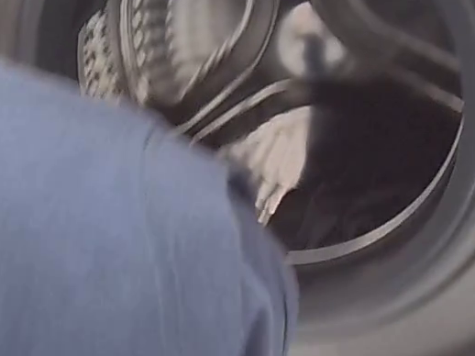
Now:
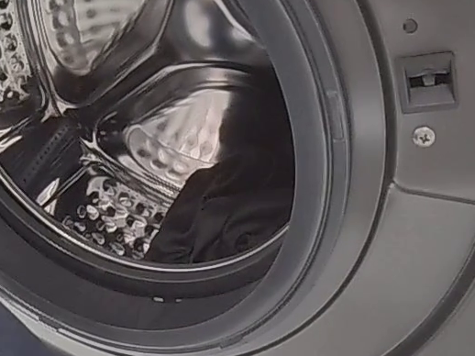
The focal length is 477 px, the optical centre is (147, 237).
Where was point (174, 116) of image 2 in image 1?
[263, 139]
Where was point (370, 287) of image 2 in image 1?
out of view
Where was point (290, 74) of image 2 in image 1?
[459, 27]
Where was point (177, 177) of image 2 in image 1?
[272, 195]
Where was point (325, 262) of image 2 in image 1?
out of view
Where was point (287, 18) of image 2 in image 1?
out of view
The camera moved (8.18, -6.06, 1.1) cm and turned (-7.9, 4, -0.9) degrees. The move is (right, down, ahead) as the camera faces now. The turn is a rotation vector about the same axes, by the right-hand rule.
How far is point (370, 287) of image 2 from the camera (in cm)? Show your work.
In image 1: out of view, so can't triangulate
Estimated depth ≈ 22.0 cm
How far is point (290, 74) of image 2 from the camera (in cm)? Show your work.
In image 1: (459, 27)
Lens distortion: too large to triangulate
Estimated depth ≈ 17.7 cm
